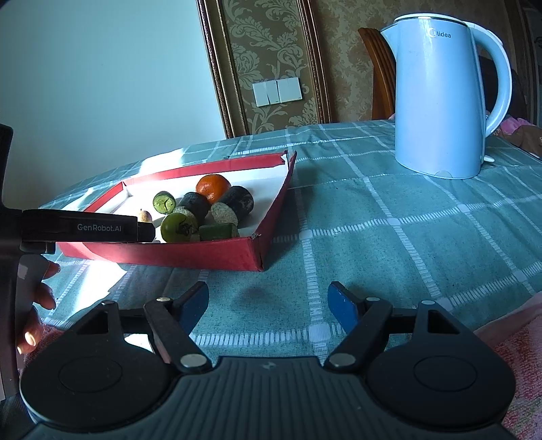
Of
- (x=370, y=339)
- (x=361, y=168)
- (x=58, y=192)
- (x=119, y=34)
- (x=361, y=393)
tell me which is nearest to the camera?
(x=361, y=393)

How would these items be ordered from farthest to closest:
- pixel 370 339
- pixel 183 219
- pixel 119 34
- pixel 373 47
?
pixel 373 47 → pixel 119 34 → pixel 183 219 → pixel 370 339

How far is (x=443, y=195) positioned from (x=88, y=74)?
44.80 inches

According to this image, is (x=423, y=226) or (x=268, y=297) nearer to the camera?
(x=268, y=297)

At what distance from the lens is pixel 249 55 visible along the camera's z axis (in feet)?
2.419

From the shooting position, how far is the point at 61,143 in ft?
2.489

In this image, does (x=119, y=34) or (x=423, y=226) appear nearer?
(x=423, y=226)

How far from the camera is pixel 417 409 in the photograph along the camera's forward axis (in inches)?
1.36

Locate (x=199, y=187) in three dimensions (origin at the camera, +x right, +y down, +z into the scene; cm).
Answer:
(-8.1, -4.4, 28.8)

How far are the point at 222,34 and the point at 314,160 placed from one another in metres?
0.650

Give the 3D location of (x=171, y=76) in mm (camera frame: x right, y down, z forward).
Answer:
(-344, -533, 750)

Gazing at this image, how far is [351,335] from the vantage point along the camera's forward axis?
0.221 feet

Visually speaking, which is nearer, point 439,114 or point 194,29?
point 439,114

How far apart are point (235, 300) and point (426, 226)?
0.602ft

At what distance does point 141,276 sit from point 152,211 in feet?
0.471

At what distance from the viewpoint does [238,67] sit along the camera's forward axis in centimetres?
74.9

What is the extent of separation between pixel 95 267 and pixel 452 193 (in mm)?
436

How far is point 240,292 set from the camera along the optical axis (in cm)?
18.6

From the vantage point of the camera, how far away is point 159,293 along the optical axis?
198mm

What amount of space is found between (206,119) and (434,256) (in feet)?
2.853

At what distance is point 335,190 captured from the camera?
0.298 meters

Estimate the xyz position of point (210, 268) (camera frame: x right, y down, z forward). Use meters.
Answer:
(-0.049, 0.037, 0.211)

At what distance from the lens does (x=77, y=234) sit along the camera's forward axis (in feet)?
0.428
